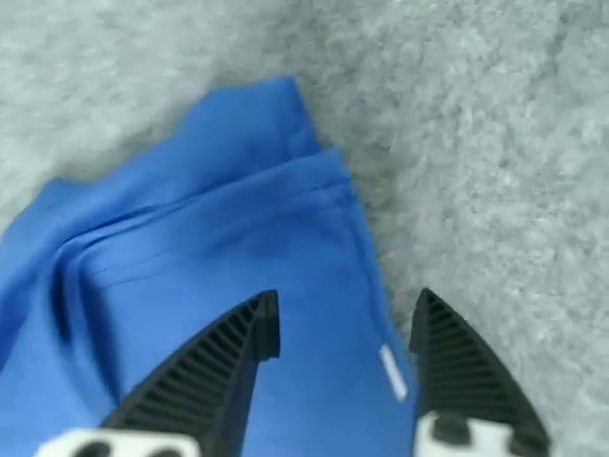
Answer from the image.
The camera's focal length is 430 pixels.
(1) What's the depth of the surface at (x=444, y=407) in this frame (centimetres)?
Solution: Somewhere near 8.3cm.
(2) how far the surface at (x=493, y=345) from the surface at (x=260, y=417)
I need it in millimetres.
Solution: The distance is about 94mm.
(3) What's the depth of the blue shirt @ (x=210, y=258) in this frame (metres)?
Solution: Depth: 0.160m.
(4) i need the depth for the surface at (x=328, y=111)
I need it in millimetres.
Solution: Roughly 162mm from the viewpoint.
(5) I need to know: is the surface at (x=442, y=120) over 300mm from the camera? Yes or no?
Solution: no
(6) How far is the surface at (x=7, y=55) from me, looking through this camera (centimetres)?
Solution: It's roughly 17.4cm from the lens.
